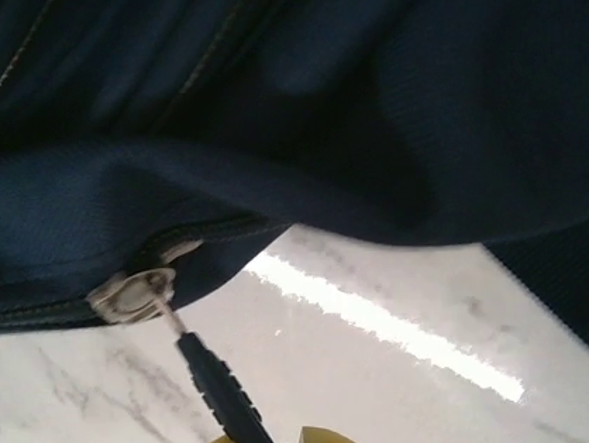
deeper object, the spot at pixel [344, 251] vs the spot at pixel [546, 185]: the spot at pixel [344, 251]
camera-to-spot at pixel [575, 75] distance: 95 mm
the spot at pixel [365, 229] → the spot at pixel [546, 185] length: 34 mm
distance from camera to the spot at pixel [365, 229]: 103 mm
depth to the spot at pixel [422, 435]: 139 mm
